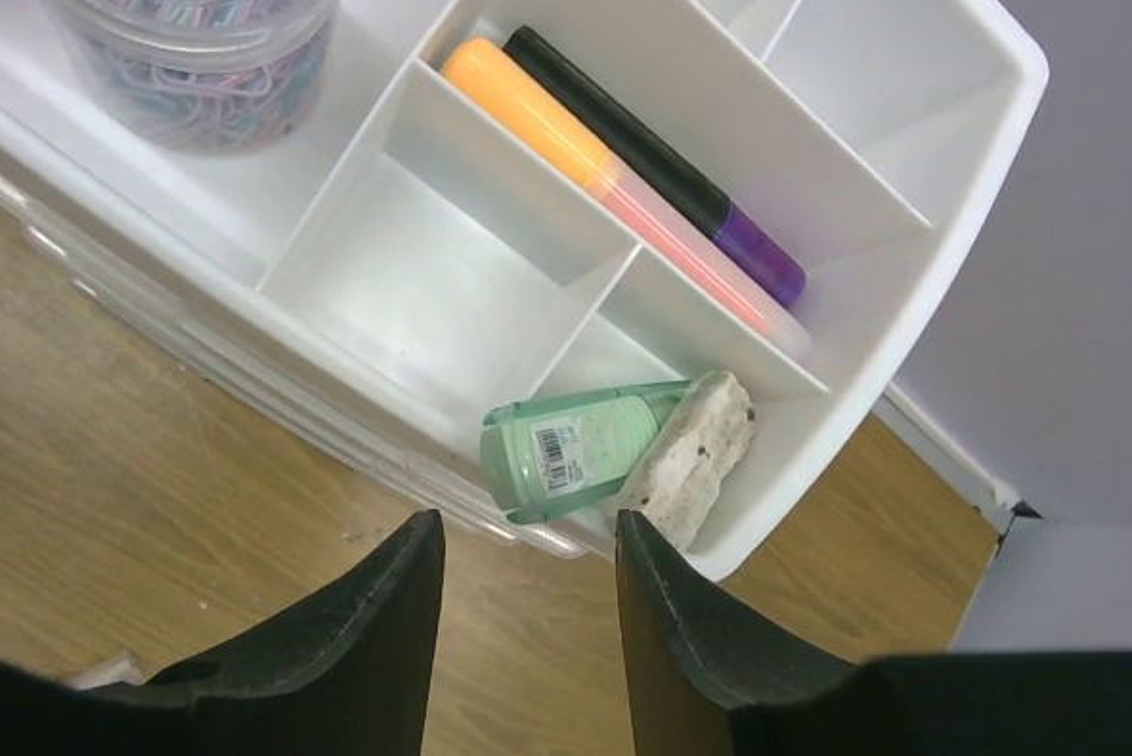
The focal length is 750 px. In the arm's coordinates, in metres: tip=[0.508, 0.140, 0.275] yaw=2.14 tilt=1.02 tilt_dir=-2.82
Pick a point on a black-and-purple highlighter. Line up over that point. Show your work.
Black-and-purple highlighter: at (674, 177)
Spot straight below the gripper: (509, 526)
Gap right in the image ≈ 0.051 m
Gap up in the image ≈ 0.091 m
Image right, in the arm's axes = (cos(yaw), sin(yaw)) = (cos(2.14), sin(2.14)) = (-0.539, 0.842)
Image up, in the arm's axes = (-sin(yaw), cos(yaw)) = (-0.842, -0.539)
Move = gap right · image right + gap up · image up = 0.051 · (-0.539, 0.842) + 0.091 · (-0.842, -0.539) = (-0.104, -0.006) m
Target = tip + move = (0.508, 0.140) + (-0.104, -0.006) = (0.404, 0.134) m
Distance to move = √((-0.104)² + (-0.006)²) = 0.104 m
Lined up already (within 0.02 m)? 0.104 ≥ 0.02, so no
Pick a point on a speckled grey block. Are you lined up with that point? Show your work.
Speckled grey block: at (674, 483)
Spot straight below the gripper: (509, 526)
Gap right in the image ≈ 0.041 m
Gap up in the image ≈ 0.010 m
Image right, in the arm's axes = (cos(yaw), sin(yaw)) = (cos(2.14), sin(2.14)) = (-0.539, 0.842)
Image up, in the arm's axes = (-sin(yaw), cos(yaw)) = (-0.842, -0.539)
Move = gap right · image right + gap up · image up = 0.041 · (-0.539, 0.842) + 0.010 · (-0.842, -0.539) = (-0.031, 0.029) m
Target = tip + move = (0.508, 0.140) + (-0.031, 0.029) = (0.477, 0.169) m
Distance to move = √((-0.031)² + 0.029²) = 0.042 m
Lined up (within 0.02 m)? 0.042 ≥ 0.02, so no
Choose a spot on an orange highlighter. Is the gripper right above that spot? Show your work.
Orange highlighter: at (478, 69)
Spot straight below the gripper: (509, 526)
Gap right in the image ≈ -0.008 m
Gap up in the image ≈ 0.099 m
Image right, in the arm's axes = (cos(yaw), sin(yaw)) = (cos(2.14), sin(2.14)) = (-0.539, 0.842)
Image up, in the arm's axes = (-sin(yaw), cos(yaw)) = (-0.842, -0.539)
Move = gap right · image right + gap up · image up = -0.008 · (-0.539, 0.842) + 0.099 · (-0.842, -0.539) = (-0.079, -0.060) m
Target = tip + move = (0.508, 0.140) + (-0.079, -0.060) = (0.429, 0.080) m
Distance to move = √((-0.079)² + (-0.060)²) = 0.099 m
Lined up (within 0.02 m)? 0.099 ≥ 0.02, so no
